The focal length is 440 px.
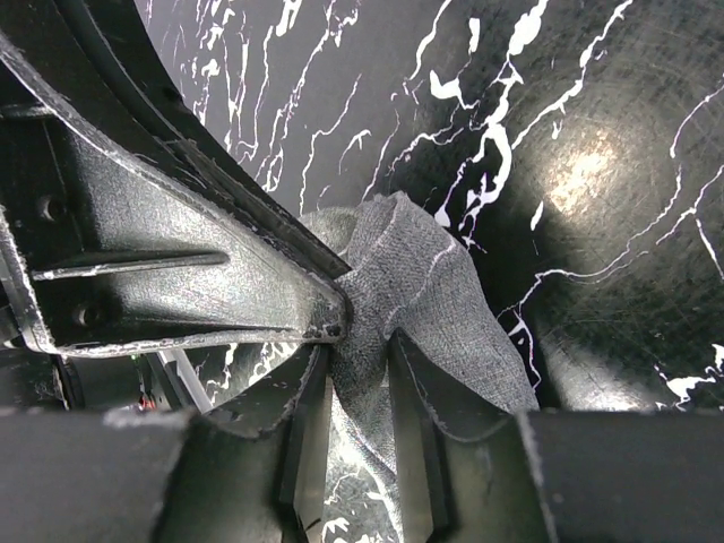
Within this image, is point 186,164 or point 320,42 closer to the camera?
point 186,164

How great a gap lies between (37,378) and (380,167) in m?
0.347

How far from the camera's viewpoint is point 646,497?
3.0 cm

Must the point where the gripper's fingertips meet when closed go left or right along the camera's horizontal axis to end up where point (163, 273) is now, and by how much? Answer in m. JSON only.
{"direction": "left", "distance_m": 0.053}

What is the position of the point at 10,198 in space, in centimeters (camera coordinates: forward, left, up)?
(10.4, 8.4, 1.8)

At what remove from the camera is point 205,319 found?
12.2 cm

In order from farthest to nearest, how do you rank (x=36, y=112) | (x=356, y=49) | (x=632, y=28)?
(x=356, y=49), (x=632, y=28), (x=36, y=112)

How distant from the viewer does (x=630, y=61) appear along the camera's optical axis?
0.126 m

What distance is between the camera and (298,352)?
11.4cm

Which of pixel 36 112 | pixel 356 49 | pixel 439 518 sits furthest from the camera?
pixel 356 49

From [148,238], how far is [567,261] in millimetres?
128

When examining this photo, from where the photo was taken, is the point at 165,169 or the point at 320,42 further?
the point at 320,42

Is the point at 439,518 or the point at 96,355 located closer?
the point at 439,518

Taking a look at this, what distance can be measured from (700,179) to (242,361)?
0.280 meters

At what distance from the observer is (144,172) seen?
0.101 meters

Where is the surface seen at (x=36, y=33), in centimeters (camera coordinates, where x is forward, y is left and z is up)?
(9.7, 7.3, 5.3)

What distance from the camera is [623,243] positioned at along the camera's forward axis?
5.29 inches

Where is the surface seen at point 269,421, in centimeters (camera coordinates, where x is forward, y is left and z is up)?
(7.1, 1.6, -2.3)

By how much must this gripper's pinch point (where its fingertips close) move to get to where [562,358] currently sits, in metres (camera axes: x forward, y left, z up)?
(0.004, -0.070, -0.009)

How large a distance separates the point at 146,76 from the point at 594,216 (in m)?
0.138

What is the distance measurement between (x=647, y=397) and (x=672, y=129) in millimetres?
80

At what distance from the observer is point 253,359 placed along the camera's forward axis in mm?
305

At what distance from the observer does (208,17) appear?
0.916 feet

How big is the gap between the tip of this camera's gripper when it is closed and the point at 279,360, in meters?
0.147

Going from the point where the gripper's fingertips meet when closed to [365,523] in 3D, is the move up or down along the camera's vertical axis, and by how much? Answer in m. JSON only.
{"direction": "down", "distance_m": 0.118}

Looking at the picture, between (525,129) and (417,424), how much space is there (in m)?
0.113

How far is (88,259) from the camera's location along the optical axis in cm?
11.6
